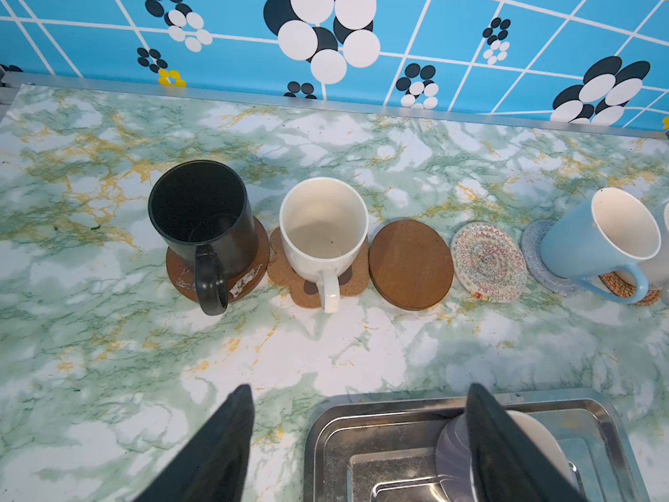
(1) Find the distance between the bare brown disc seen at x=410, y=263 and the camera. Use mm. Tell me briefly.
Solution: It's roughly 393 millimetres from the lens.
(2) What distance is there between the spot at x=515, y=36 and the grey-blue round seen at x=533, y=255? Use mm. Tell me briefly.
Solution: They're about 304 millimetres apart.
(3) Which lies at the greater depth: the bare cream crocheted round seen at x=488, y=261 or the spot at x=495, y=428? Tell me briefly.
Solution: The bare cream crocheted round seen at x=488, y=261 is further.
(4) Camera-to-grey-blue round seen at x=533, y=255 range? Use mm. Tell me briefly.
Solution: About 420 millimetres from the camera.
(5) Would you say the spot at x=62, y=362 lies more than 200 millimetres from where the camera is?
Solution: Yes
(6) Order the spot at x=45, y=34 and the spot at x=515, y=96 by distance to the camera: which is closest? Tell me briefly.
Solution: The closer one is the spot at x=45, y=34.
(7) In this picture, how far from the camera is the black mug seen at x=200, y=220? Use mm. Tell me briefly.
Solution: It's about 364 millimetres away.
(8) Depth check: is the light blue mug seen at x=595, y=240 in front of the spot at x=510, y=269 from the camera's point of view?
Solution: Yes
